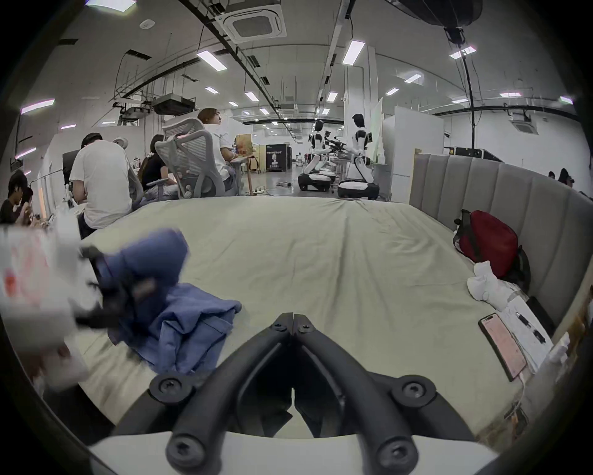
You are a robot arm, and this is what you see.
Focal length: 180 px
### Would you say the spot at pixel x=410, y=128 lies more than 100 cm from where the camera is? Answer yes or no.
yes

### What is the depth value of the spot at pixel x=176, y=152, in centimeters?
Somewhere near 90.9 cm.

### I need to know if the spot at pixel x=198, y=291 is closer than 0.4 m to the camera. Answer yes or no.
yes

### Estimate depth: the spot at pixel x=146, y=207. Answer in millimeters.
About 970 mm from the camera.

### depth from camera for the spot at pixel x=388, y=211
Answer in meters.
0.820 m or so.

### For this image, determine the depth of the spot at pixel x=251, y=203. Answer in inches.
Approximately 36.7 in.

